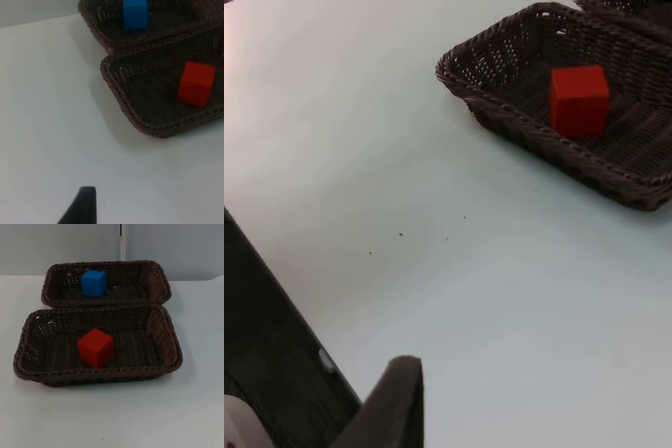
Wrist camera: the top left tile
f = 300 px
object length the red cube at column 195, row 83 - 68 mm.
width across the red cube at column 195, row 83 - 48 mm.
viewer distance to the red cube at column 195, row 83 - 480 mm.
